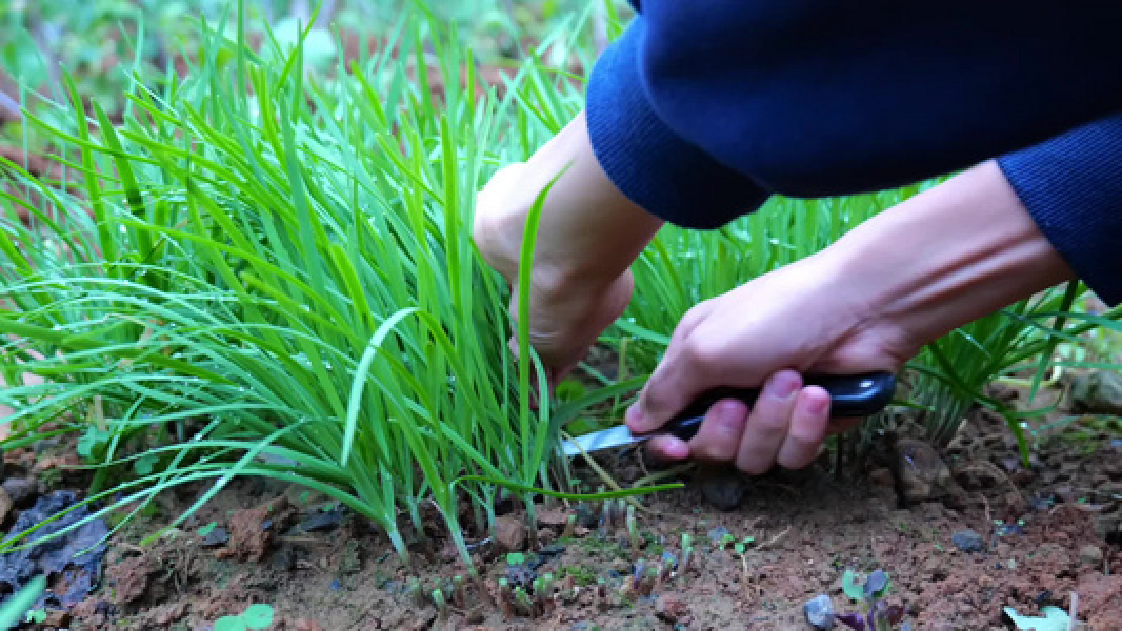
How long is the ribbed knit cuff at (657, 148), as best you can tell (cm)?
10
Work out how far the ribbed knit cuff at (657, 148) is from the camera's viewpoint. Answer in cm.
73
